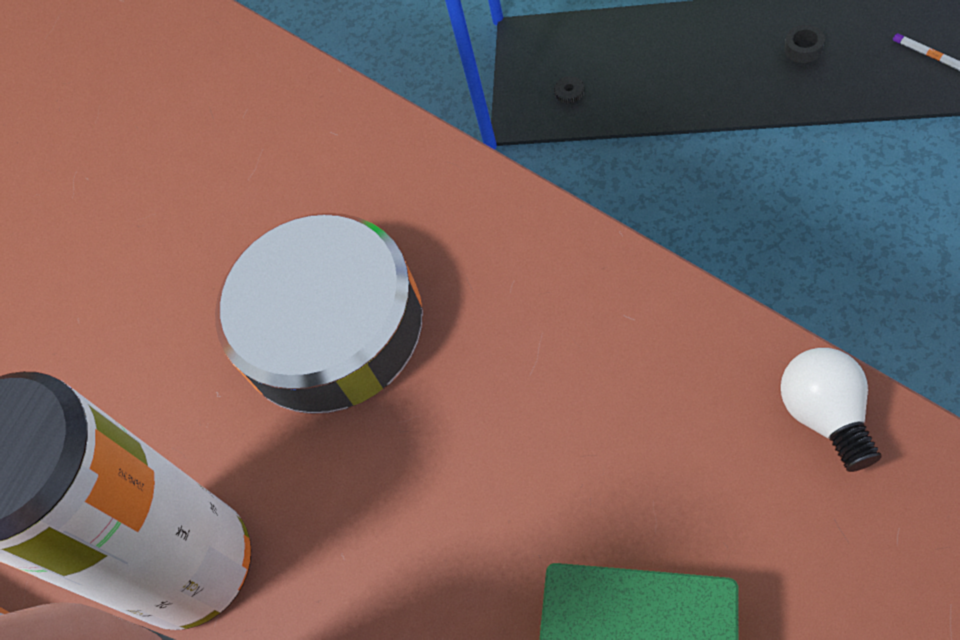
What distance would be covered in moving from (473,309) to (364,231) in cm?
5.9

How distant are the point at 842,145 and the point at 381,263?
0.960 metres

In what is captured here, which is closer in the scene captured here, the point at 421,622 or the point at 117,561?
the point at 117,561

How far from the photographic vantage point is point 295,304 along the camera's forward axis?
40.0 centimetres

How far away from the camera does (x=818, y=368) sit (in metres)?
0.352

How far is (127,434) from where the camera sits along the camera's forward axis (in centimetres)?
30.8

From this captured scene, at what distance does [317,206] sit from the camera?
0.467 m

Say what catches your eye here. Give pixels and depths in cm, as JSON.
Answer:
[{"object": "bulb", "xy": [831, 402], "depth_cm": 34.9}]

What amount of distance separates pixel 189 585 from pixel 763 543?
0.211 meters

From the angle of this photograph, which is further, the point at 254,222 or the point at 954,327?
the point at 954,327

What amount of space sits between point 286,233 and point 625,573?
204 mm

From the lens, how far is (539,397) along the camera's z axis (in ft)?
1.310

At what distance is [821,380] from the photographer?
0.350m

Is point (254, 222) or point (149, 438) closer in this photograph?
point (149, 438)

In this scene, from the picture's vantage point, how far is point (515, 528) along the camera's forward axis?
375 millimetres

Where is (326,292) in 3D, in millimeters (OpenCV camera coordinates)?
(-64, -11, 400)

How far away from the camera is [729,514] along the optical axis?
36.3 cm

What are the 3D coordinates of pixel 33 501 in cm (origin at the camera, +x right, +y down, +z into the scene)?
(-12.4, 5.0, 26.5)
